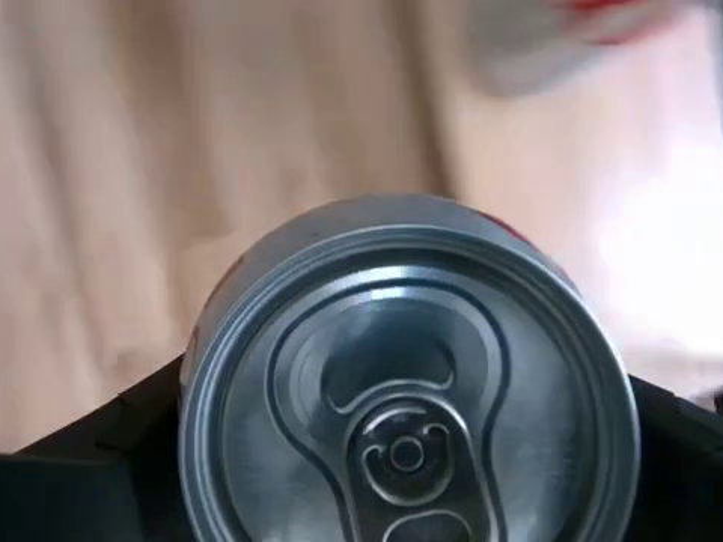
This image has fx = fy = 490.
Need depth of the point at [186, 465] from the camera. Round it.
7 cm.
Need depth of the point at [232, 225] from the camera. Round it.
27 cm.
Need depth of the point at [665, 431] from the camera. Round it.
7 cm.
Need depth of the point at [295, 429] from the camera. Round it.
7 cm.
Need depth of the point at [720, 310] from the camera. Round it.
32 cm.
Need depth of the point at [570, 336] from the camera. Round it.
7 cm.
